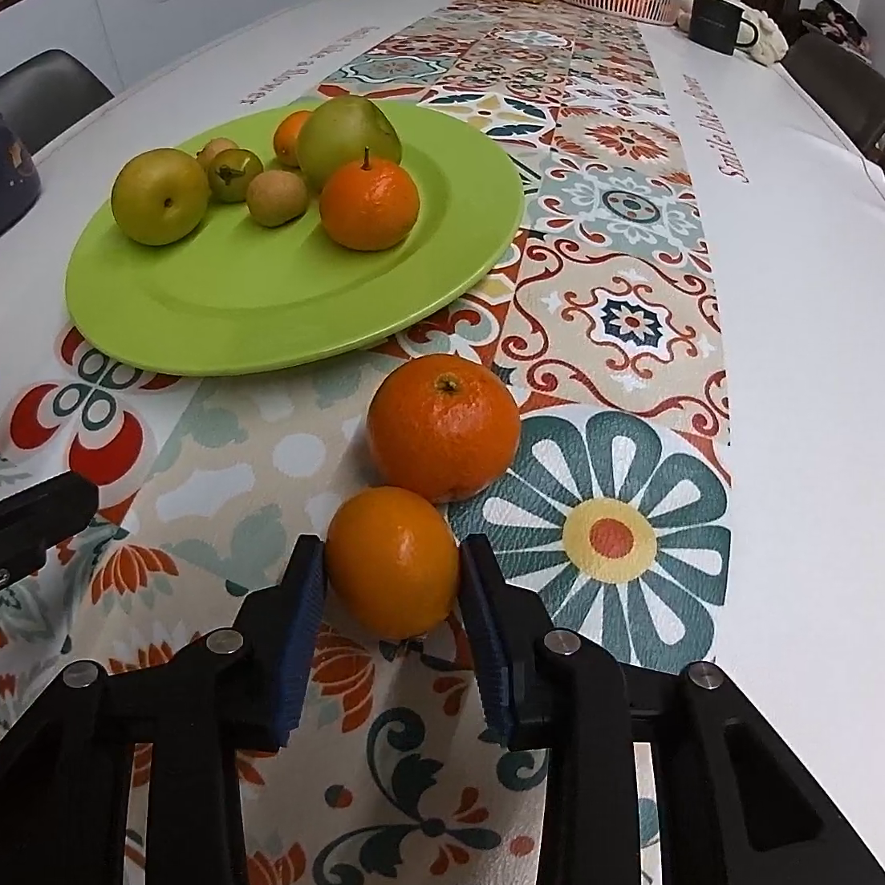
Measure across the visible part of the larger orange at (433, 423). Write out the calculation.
Physical size ≈ 4.0 cm
Opposite edges: (373, 397), (512, 457)
Size in pixels = √((512 - 373)² + (457 - 397)²) = 151 px
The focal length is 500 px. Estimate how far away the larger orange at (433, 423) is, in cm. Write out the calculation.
Depth = focal length · physical size / size in pixels = 500 · 4.0 / 151 = 13.2 cm
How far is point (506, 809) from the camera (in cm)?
9.4
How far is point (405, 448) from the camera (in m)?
0.12
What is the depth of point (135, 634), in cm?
12.5
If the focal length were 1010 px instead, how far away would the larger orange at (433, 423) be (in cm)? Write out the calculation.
Depth = focal length · physical size / size in pixels = 1010 · 4.0 / 151 = 26.8 cm
